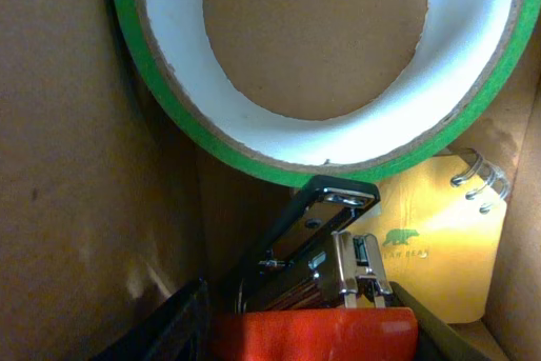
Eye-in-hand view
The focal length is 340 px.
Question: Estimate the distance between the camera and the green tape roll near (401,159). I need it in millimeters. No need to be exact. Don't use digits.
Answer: eighty-four millimetres

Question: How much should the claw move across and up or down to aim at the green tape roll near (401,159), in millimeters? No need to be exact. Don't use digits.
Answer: right by twenty-six millimetres and up by thirty-nine millimetres

